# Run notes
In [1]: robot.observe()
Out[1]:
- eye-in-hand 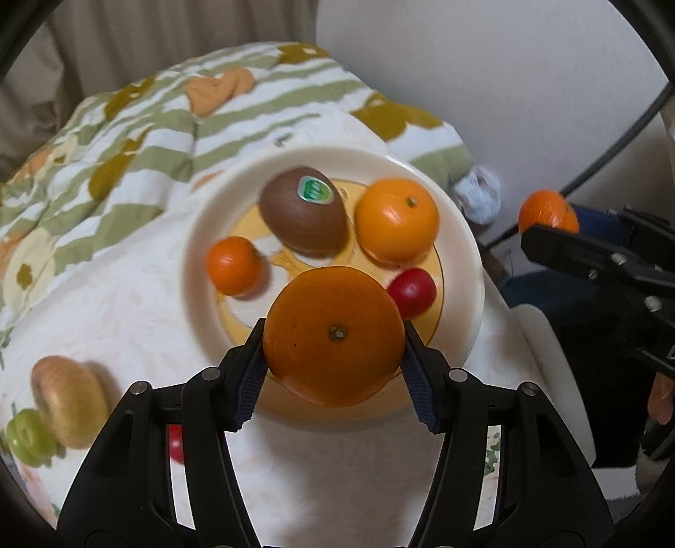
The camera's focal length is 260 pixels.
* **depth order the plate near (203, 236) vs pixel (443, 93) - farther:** pixel (443, 93)
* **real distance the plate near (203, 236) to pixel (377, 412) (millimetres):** 152
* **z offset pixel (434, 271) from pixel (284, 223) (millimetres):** 27
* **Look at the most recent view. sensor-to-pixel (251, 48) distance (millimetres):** 728
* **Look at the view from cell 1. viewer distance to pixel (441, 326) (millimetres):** 162
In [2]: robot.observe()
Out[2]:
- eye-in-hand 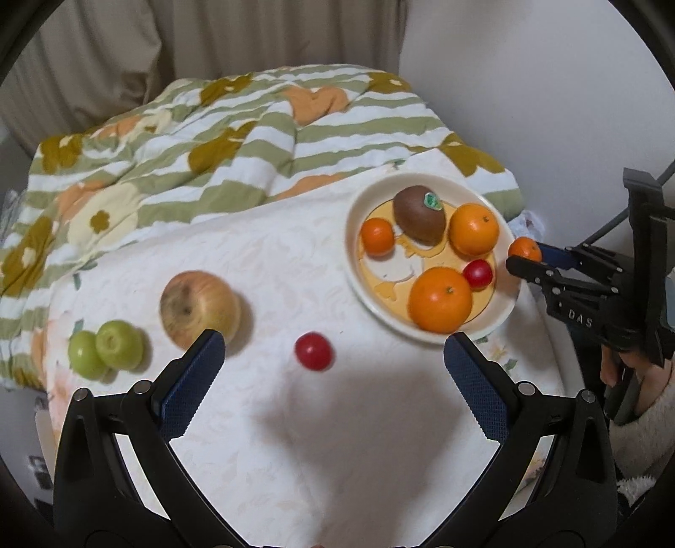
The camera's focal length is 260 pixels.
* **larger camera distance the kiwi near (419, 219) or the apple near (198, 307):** kiwi
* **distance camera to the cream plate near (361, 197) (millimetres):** 267
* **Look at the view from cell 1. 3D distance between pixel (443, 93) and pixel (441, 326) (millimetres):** 702
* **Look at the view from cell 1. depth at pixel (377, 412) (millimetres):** 119
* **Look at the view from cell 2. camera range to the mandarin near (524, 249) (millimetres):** 192
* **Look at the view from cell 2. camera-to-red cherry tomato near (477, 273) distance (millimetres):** 231
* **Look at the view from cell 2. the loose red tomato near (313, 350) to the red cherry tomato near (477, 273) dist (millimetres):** 172
